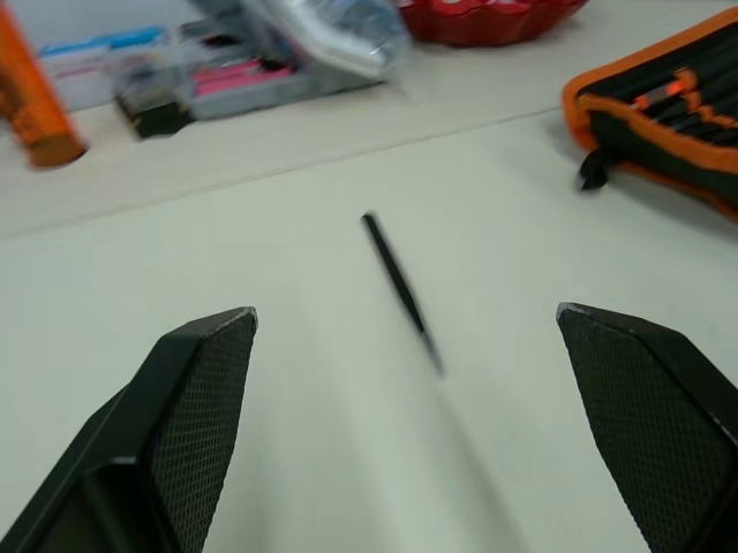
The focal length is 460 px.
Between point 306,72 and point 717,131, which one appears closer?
point 717,131

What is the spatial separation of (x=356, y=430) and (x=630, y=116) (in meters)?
0.24

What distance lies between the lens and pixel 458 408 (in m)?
0.17

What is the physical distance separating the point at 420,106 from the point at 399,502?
1.017ft

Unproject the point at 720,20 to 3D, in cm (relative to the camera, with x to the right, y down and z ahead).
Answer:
(24.6, -17.9, 31.7)

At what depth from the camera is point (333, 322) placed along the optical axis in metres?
0.21

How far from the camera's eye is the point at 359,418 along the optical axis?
173 mm

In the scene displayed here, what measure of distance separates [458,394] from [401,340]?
35 millimetres

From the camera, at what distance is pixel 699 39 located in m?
0.31

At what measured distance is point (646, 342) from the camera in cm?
7.2

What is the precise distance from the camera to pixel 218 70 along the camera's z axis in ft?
1.40

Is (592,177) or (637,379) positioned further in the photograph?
(592,177)

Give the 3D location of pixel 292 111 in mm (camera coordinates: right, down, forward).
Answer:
(-67, -143, 397)

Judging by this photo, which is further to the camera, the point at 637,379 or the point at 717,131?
the point at 717,131

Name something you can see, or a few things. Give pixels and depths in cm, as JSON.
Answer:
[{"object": "tweezer", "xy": [397, 283], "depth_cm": 22.6}]

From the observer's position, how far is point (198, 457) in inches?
2.69

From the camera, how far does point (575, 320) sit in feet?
0.31

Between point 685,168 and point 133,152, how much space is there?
0.39 metres
